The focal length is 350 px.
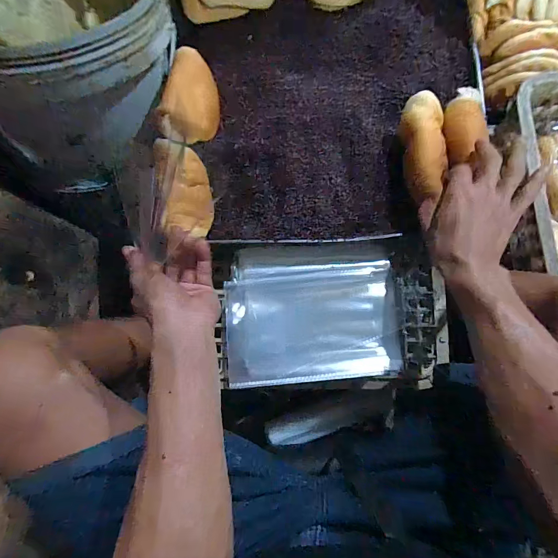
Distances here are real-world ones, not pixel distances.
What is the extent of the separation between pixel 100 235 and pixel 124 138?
0.524ft

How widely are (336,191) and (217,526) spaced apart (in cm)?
39.7

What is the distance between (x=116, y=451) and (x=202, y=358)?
12.6 cm

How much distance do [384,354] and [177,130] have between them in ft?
1.33

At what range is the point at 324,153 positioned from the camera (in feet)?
1.58

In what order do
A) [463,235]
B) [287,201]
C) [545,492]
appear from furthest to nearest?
1. [287,201]
2. [463,235]
3. [545,492]

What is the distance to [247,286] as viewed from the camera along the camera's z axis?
496 millimetres

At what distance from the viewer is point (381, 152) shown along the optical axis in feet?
1.57

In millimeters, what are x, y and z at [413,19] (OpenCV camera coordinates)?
(192, -369, 498)

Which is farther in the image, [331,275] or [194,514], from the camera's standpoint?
[331,275]

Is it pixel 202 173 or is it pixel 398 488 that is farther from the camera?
pixel 202 173

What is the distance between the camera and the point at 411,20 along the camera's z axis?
0.50 meters

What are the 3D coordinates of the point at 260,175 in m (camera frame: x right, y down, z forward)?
(-0.026, -0.144, 0.487)

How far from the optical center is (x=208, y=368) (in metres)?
0.31

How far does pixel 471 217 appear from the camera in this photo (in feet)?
1.15

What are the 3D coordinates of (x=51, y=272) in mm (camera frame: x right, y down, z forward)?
(-288, -8, 442)

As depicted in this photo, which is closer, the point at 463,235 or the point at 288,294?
the point at 463,235

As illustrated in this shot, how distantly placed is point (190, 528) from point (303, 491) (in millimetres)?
155

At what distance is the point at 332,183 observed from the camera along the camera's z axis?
48.3cm

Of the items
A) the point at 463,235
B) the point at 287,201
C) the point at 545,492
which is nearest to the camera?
the point at 545,492

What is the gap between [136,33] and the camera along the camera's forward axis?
421 millimetres

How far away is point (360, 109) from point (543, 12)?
20.56 inches

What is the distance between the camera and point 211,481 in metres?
0.27
